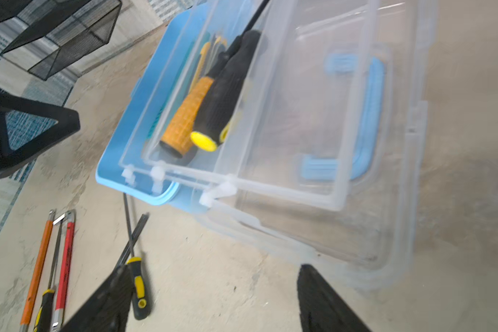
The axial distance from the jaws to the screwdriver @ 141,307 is 96 mm.
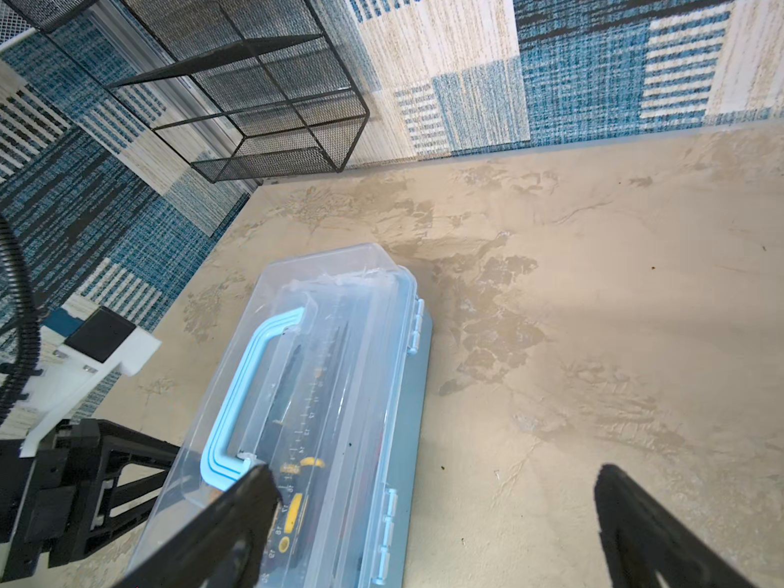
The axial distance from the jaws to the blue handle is 120 mm.
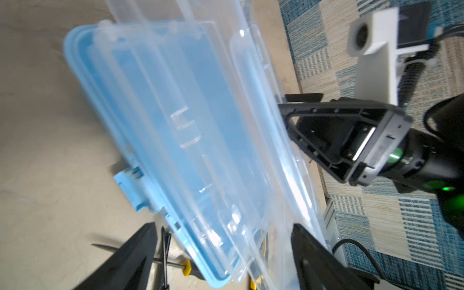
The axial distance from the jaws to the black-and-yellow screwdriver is 65 mm.
